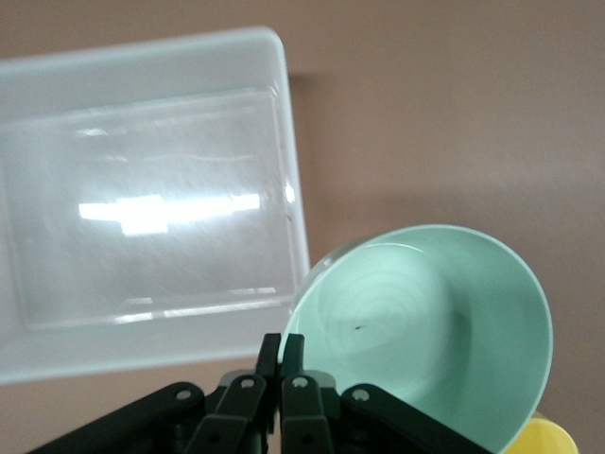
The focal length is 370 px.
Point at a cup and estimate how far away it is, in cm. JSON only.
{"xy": [431, 314], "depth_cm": 19.0}
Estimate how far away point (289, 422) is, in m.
0.091
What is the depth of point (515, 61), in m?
0.360
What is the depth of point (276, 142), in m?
0.365
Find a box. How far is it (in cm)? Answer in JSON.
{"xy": [154, 241], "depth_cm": 37.2}
